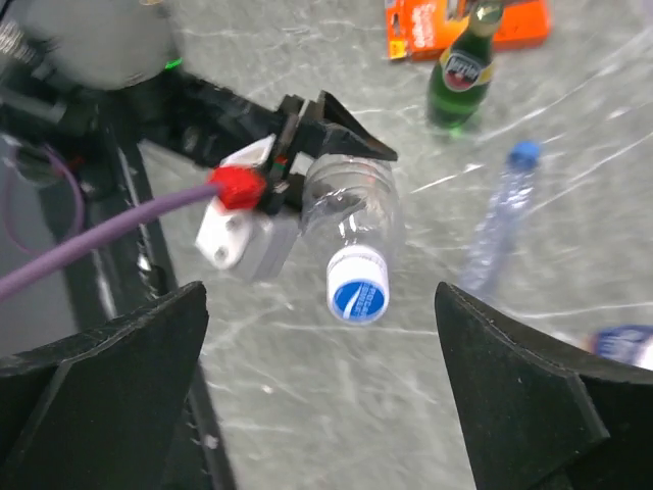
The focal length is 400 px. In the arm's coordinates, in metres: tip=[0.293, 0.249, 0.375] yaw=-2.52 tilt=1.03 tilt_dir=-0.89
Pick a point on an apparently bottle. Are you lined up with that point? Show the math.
Apparently bottle: pixel (493, 242)
Where the gripper would land if lowered vertically: (332, 295)
Error right in the image: about 0.165 m
Error up in the image: about 0.075 m
Image right, in the arm's axes = (cos(yaw), sin(yaw)) = (cos(-2.52), sin(-2.52)) = (-0.813, -0.582)
Image up, in the arm's axes = (-sin(yaw), cos(yaw)) = (0.582, -0.813)
Move = error right * image right + error up * image up = 0.165 * (-0.813, -0.582) + 0.075 * (0.582, -0.813) = (-0.090, -0.157) m
New position = tip + move = (0.293, 0.249) + (-0.090, -0.157) = (0.203, 0.092) m
Length of the move = sqrt((-0.090)^2 + (-0.157)^2) = 0.181 m
Lined up (within 0.02 m)? 0.181 >= 0.02, so no
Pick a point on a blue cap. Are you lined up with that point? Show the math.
Blue cap: pixel (524, 155)
Where the gripper would land if lowered vertically: (332, 295)
Error right in the image: about 0.200 m
Error up in the image: about 0.176 m
Image right, in the arm's axes = (cos(yaw), sin(yaw)) = (cos(-2.52), sin(-2.52)) = (-0.813, -0.582)
Image up, in the arm's axes = (-sin(yaw), cos(yaw)) = (0.582, -0.813)
Move = error right * image right + error up * image up = 0.200 * (-0.813, -0.582) + 0.176 * (0.582, -0.813) = (-0.060, -0.259) m
New position = tip + move = (0.293, 0.249) + (-0.060, -0.259) = (0.233, -0.010) m
Length of the move = sqrt((-0.060)^2 + (-0.259)^2) = 0.266 m
Lined up (within 0.02 m)? 0.266 >= 0.02, so no
